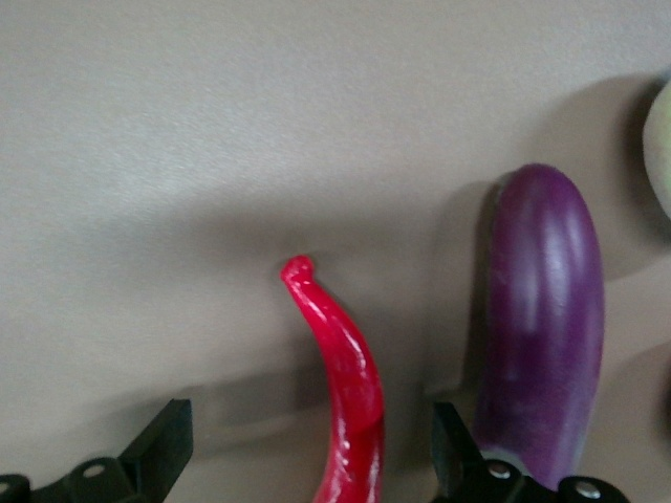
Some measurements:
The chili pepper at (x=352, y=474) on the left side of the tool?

no

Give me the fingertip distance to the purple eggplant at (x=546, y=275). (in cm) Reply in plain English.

Right now, the purple eggplant at (x=546, y=275) is 10.2 cm from the gripper tips.

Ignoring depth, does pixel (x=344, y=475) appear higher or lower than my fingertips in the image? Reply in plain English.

In the image, pixel (x=344, y=475) appears lower than the fingertips.

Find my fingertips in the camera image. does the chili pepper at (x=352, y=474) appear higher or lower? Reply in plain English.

The chili pepper at (x=352, y=474) is lower in the camera image.

